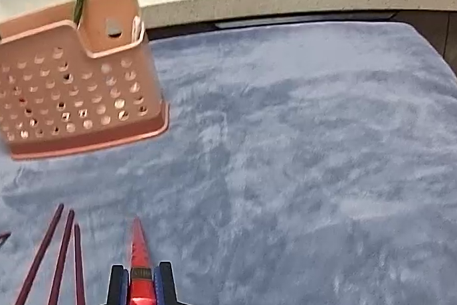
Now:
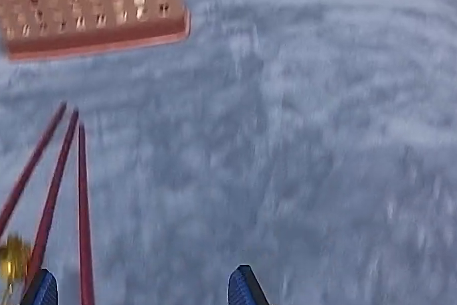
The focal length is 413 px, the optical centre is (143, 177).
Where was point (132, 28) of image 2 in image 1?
[116, 128]
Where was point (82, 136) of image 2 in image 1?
[78, 234]
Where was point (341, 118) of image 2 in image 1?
[295, 203]
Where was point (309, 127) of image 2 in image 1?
[266, 215]
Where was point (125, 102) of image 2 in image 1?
[112, 201]
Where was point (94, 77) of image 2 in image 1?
[86, 176]
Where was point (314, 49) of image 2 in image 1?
[276, 134]
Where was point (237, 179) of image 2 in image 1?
[203, 268]
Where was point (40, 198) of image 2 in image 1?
[45, 291]
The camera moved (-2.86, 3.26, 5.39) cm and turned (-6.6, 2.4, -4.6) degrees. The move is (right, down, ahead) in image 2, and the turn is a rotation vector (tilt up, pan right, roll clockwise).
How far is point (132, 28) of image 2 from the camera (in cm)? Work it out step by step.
In image 1: (116, 128)
Lens distortion: too large to triangulate
Depth ≈ 35.0 cm
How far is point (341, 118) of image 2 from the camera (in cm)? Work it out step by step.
In image 1: (295, 203)
Lens distortion: too large to triangulate
Depth ≈ 24.9 cm
